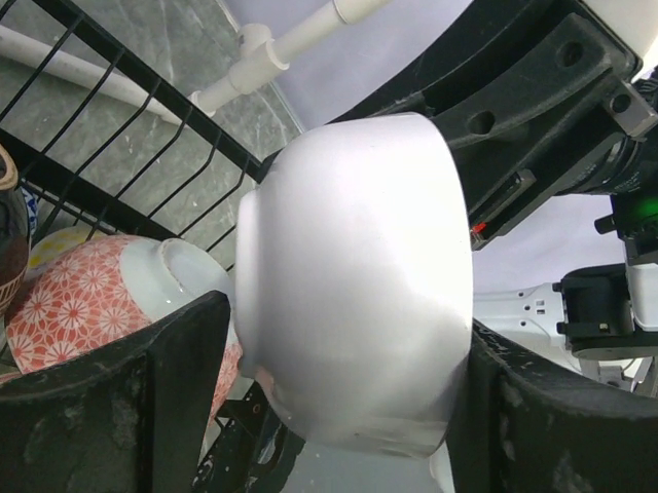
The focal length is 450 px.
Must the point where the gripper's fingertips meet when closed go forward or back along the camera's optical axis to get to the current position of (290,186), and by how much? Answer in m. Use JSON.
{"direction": "back", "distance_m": 0.035}

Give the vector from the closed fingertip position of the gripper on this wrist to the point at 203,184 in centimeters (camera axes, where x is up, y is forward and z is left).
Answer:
(9.8, 42.4, 16.0)

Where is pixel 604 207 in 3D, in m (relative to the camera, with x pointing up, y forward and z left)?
(0.059, 0.665, -0.424)

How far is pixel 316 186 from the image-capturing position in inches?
4.36

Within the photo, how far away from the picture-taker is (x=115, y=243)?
0.687 ft

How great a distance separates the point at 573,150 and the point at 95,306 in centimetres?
19.6

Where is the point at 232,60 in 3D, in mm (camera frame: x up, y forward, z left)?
(276, 661, 142)

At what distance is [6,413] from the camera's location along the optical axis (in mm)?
52

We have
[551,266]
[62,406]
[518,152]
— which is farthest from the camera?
[551,266]

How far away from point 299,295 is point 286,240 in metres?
0.014

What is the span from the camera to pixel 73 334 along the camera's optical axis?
0.584 ft

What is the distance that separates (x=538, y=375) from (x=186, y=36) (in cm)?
65.1

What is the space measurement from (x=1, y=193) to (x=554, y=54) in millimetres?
194

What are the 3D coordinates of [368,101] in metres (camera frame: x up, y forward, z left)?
(0.055, 0.167, -0.015)

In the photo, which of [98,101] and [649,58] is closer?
[649,58]

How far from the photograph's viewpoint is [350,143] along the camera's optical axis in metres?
0.115

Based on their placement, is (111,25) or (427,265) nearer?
(427,265)

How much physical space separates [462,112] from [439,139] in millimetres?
45

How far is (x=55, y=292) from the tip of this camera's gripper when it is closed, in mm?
119

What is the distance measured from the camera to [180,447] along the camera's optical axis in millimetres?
105

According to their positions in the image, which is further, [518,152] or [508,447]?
[518,152]

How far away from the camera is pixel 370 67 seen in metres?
0.686

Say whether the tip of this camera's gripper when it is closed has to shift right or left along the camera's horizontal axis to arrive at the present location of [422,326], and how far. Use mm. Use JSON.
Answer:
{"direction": "right", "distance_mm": 22}

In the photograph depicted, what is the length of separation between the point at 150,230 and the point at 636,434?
1.478 feet

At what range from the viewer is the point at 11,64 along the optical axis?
0.436 m

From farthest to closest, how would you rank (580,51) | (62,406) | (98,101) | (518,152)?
(98,101), (518,152), (580,51), (62,406)

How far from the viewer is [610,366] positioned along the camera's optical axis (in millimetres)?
492
